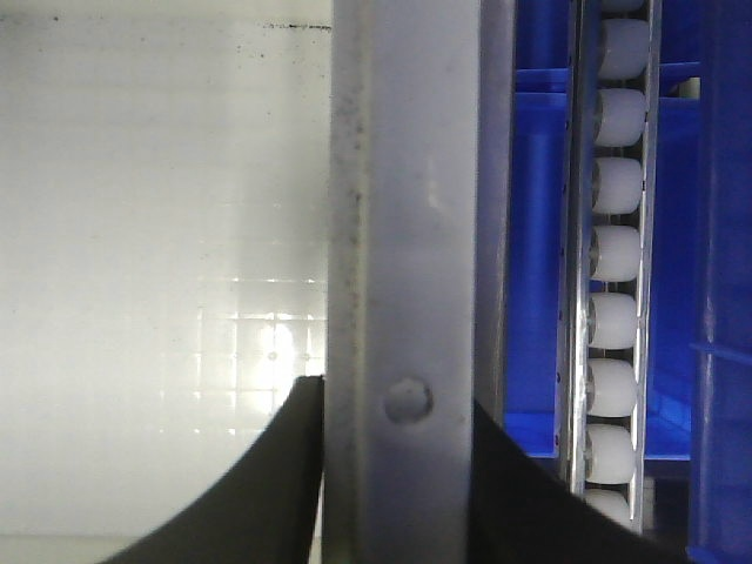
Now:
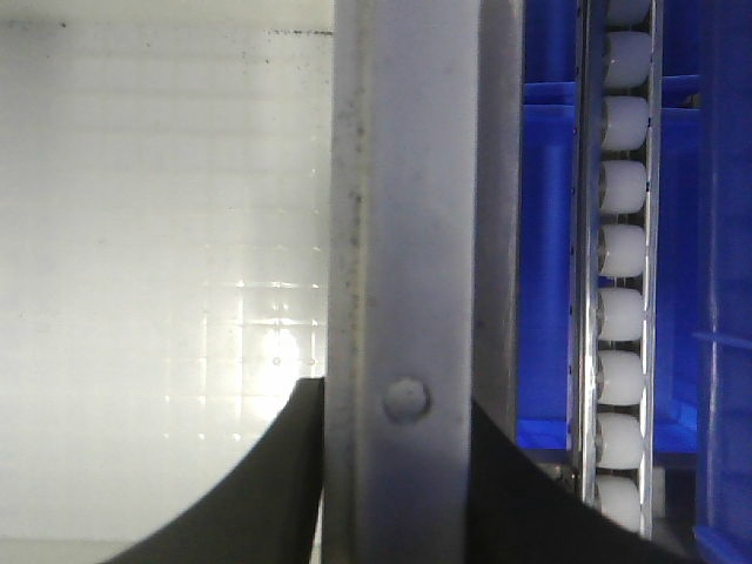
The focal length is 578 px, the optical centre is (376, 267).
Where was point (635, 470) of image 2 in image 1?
[625, 485]
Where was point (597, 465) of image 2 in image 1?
[586, 480]
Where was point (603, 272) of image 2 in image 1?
[594, 276]
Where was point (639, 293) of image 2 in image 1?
[632, 298]
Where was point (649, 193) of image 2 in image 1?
[644, 192]
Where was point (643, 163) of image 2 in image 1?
[638, 161]
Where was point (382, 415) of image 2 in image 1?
moved
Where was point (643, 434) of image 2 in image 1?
[634, 447]
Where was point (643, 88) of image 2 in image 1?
[639, 80]
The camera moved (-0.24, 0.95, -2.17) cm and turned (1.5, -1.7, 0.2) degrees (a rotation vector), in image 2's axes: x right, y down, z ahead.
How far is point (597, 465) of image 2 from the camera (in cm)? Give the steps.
Same point in image 1: (586, 480)
Lens distortion: small
Corrected for the turn = (586, 480) rotated by (-1.5, 1.7, -0.2) degrees = (609, 499)
Parallax in y = 499 - 465 = 34 px
Pixels from centre = 499 - 267 = 232 px
Depth = (focal length * move down - pixels from centre * move ahead) / parallax = (578 * 0.95 - 232 * (-2.17)) / 34 = (549.1 - (-503.44)) / 34 = 1052.54 / 34 = 31.0 cm
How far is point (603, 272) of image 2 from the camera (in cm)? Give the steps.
Same point in image 1: (594, 276)
Lens distortion: small
Corrected for the turn = (594, 276) rotated by (-1.5, 1.7, -0.2) degrees = (614, 291)
Parallax in y = 291 - 272 = 19 px
Pixels from centre = 291 - 267 = 24 px
Depth = (focal length * move down - pixels from centre * move ahead) / parallax = (578 * 0.95 - 24 * (-2.17)) / 19 = (549.1 - (-52.08)) / 19 = 601.18 / 19 = 31.6 cm
